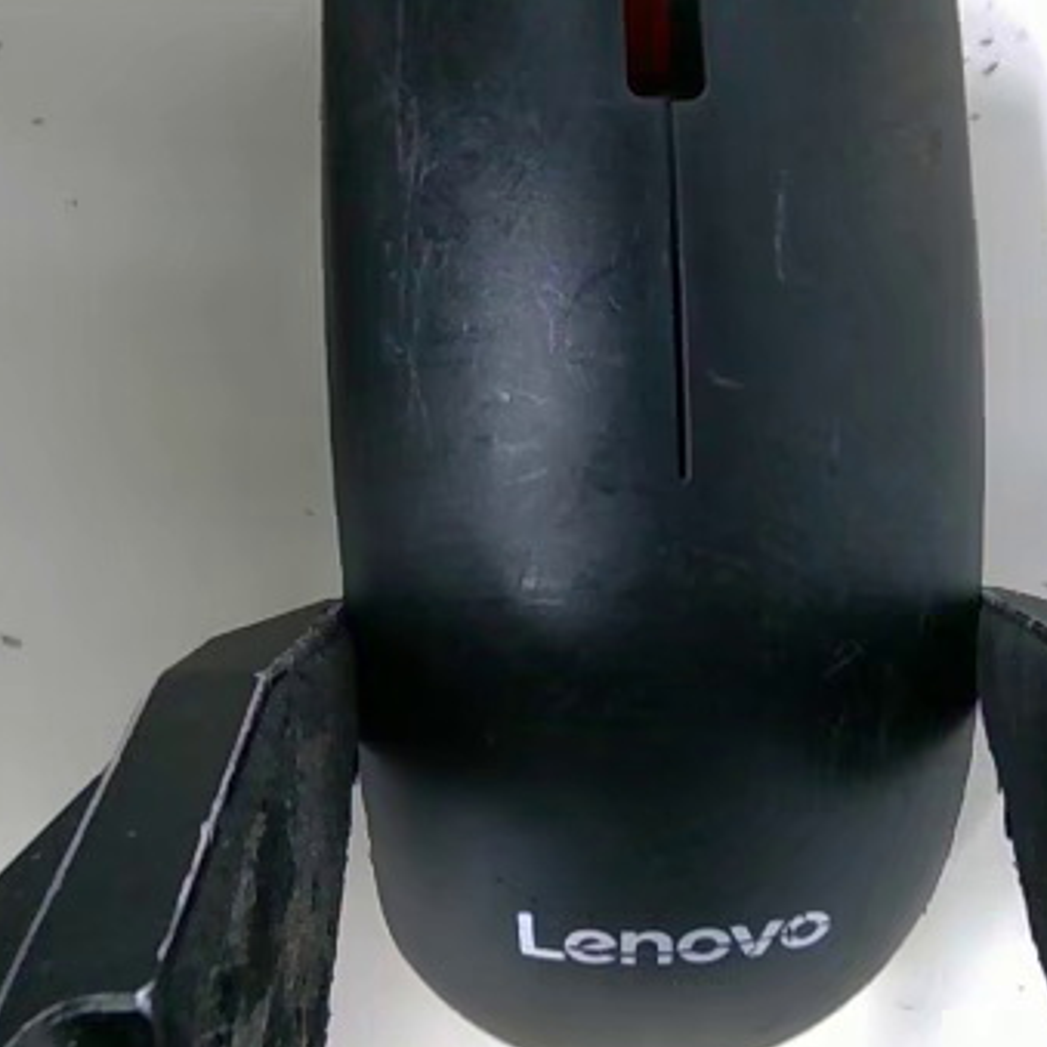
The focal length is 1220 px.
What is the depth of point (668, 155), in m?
0.088
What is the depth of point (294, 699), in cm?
8.1
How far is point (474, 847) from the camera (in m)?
0.092
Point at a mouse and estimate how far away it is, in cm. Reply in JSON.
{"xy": [647, 177], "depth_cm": 8.8}
